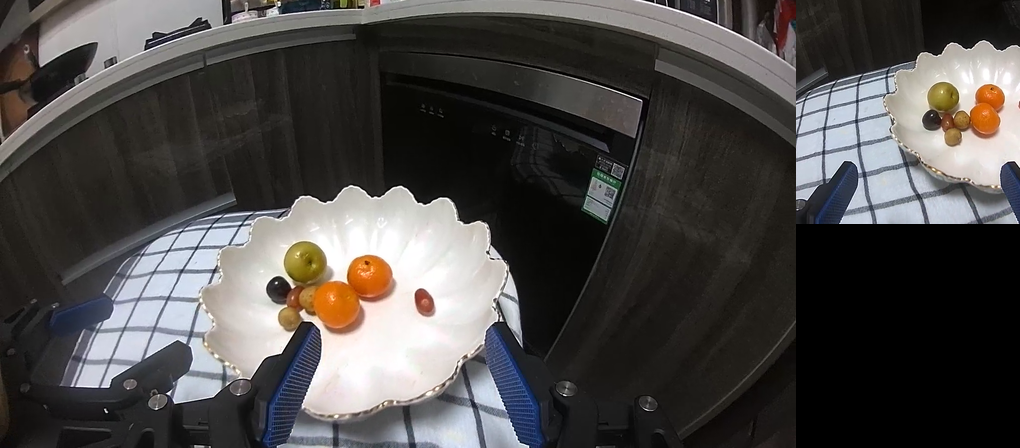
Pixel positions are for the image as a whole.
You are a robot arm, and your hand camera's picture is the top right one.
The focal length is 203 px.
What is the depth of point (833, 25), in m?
0.538
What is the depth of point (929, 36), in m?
0.765
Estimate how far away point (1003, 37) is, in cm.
54.1
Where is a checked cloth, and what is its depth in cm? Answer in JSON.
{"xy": [826, 135], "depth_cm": 31.1}
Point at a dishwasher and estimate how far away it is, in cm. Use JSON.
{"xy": [1010, 16], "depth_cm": 48.3}
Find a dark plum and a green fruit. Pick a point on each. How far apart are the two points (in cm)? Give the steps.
Dark plum: at (931, 119), depth ~ 28.7 cm
Green fruit: at (943, 95), depth ~ 29.7 cm
Difference in the image plane ~ 3.7 cm
Depth difference = 29.7 - 28.7 = 1.0 cm
Distance = sqrt(difference in the image plane**2 + depth difference**2) = sqrt(3.7**2 + 1.0**2) = 3.8 cm
